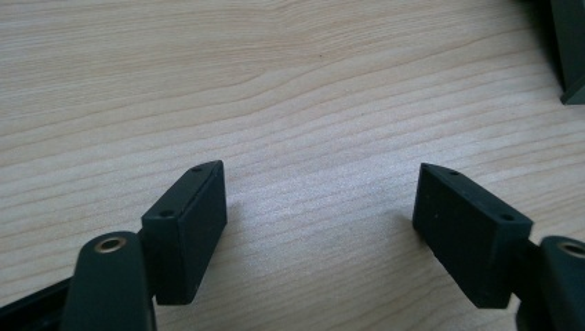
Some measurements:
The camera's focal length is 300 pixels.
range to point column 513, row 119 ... 5.2 in.
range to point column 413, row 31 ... 6.3 in.
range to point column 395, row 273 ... 4.0 in.
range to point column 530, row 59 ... 5.9 in.
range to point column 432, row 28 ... 6.4 in.
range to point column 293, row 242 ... 4.2 in.
